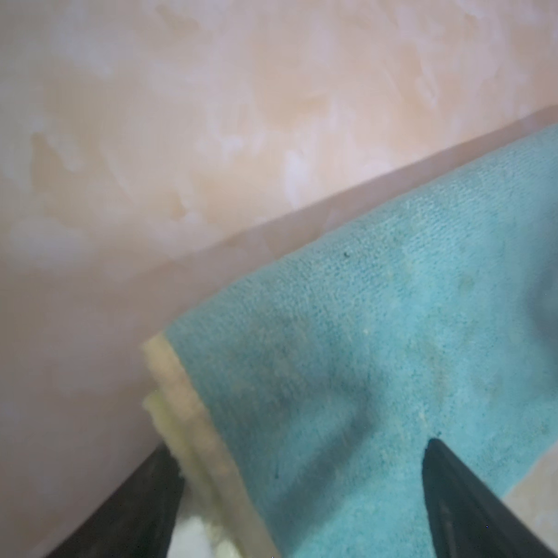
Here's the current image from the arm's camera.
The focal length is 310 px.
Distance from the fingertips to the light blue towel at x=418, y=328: 6.1 centimetres.
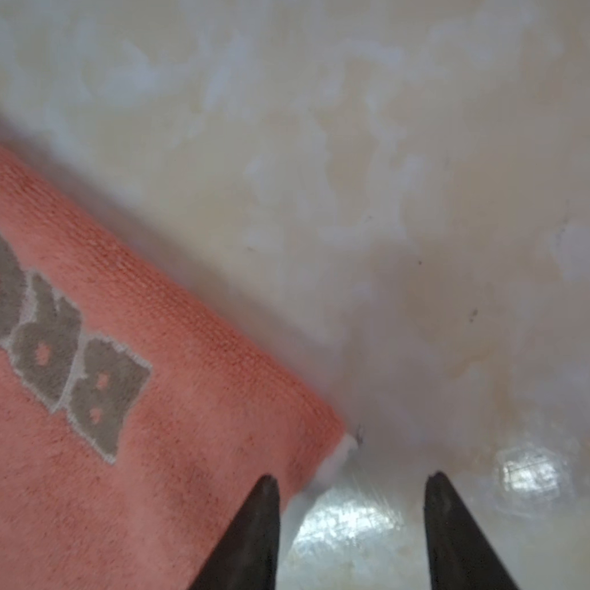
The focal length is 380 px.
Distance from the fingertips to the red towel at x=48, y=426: 10.3 centimetres.
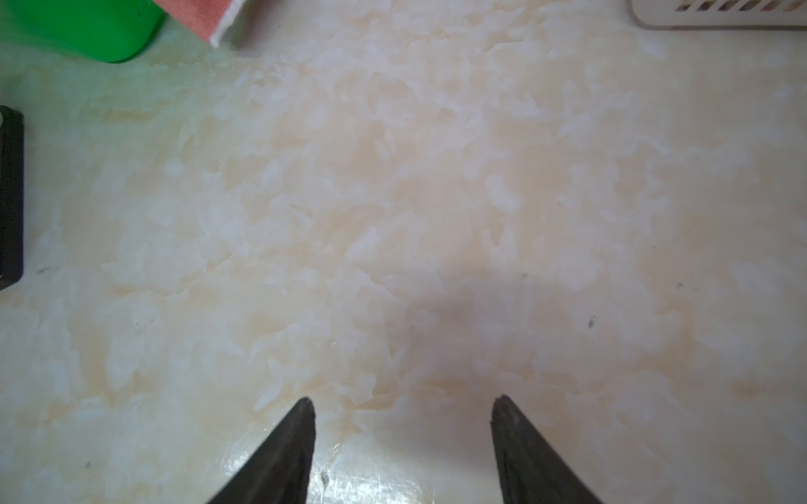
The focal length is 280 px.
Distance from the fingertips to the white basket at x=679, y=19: 25.8 centimetres.
